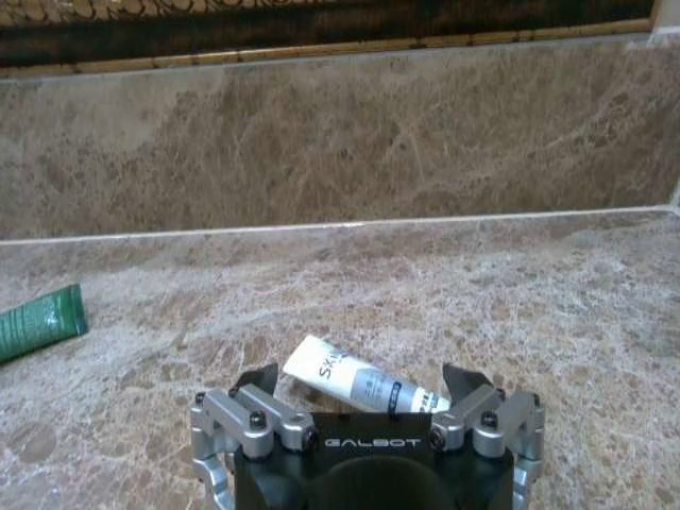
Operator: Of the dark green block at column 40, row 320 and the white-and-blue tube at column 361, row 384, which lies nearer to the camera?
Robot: white-and-blue tube
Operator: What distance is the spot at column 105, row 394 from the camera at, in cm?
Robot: 23.7
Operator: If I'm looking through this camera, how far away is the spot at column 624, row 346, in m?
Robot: 0.238
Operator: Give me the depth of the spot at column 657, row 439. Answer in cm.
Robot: 19.6
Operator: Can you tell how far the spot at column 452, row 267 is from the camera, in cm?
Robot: 30.3
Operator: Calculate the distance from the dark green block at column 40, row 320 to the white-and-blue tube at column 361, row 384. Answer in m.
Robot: 0.252
